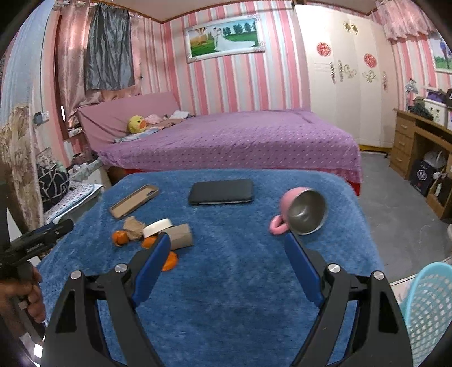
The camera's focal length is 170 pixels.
After a horizontal mirror of the image, is the black phone located at (229, 191) found to the left or right of the pink mug located at (302, 205)?
right
With columns numbered from the left edge, is the column shift that would bring the pink mug located at (302, 205) to the centre positive or negative?
negative
